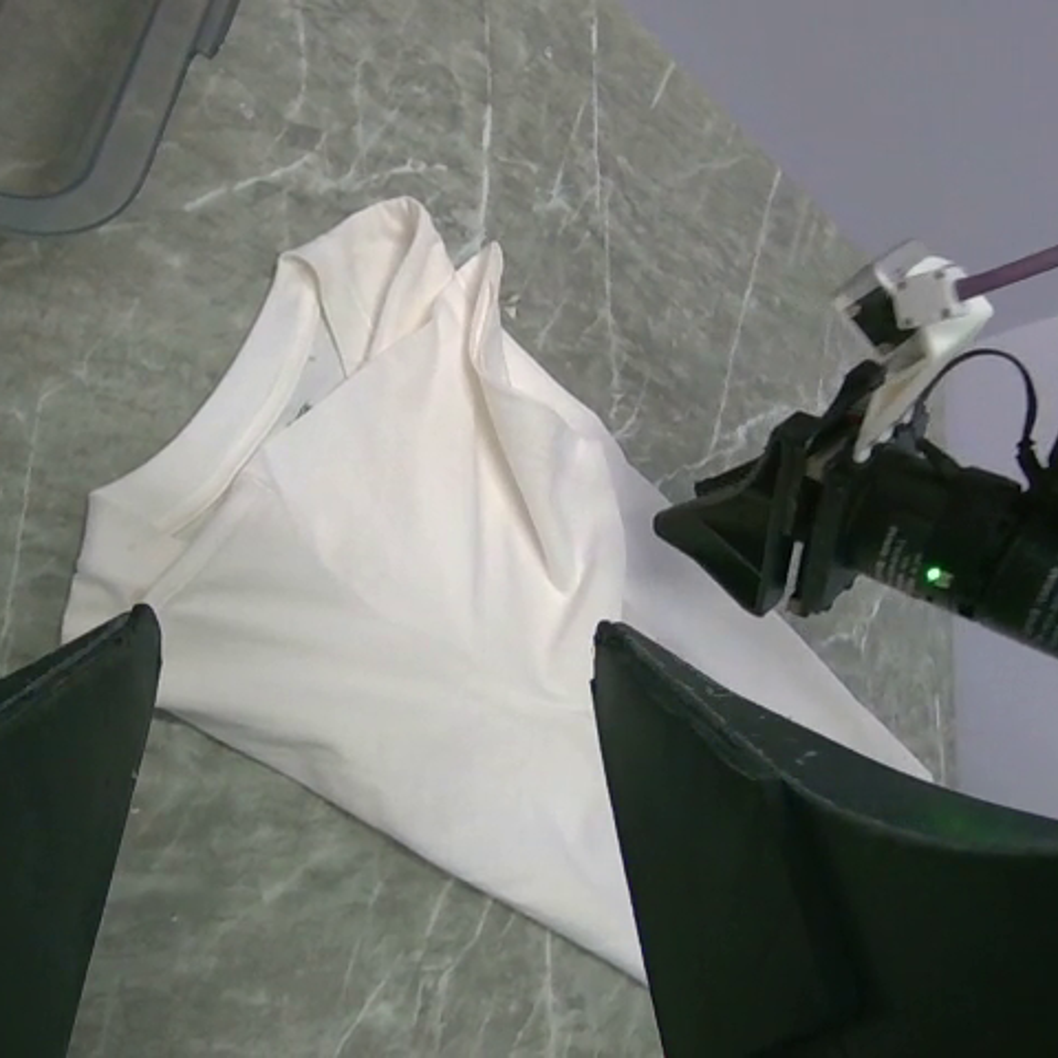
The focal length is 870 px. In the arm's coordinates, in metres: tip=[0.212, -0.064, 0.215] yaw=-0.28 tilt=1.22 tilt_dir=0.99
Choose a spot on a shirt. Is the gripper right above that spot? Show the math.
Shirt: pixel (435, 574)
Going straight down, the gripper lands at: (29, 683)
Gap right in the image: about 0.178 m
Gap up in the image: about 0.061 m
Image right, in the arm's axes = (cos(yaw), sin(yaw)) = (cos(-0.28), sin(-0.28)) = (0.961, -0.276)
Image up, in the arm's axes = (-sin(yaw), cos(yaw)) = (0.276, 0.961)
Move = gap right * image right + gap up * image up = 0.178 * (0.961, -0.276) + 0.061 * (0.276, 0.961) = (0.188, 0.009) m
New position = tip + move = (0.212, -0.064) + (0.188, 0.009) = (0.400, -0.055) m
Length of the move = sqrt(0.188^2 + 0.009^2) = 0.188 m
Lined up (within 0.02 m)? 0.188 >= 0.02, so no
